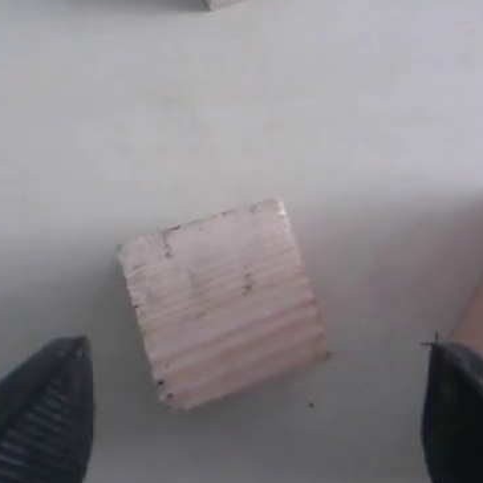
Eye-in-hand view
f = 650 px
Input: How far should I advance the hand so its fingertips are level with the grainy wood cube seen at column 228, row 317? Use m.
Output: Approx. 0.063 meters.
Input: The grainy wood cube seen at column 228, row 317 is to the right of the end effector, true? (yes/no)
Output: No.
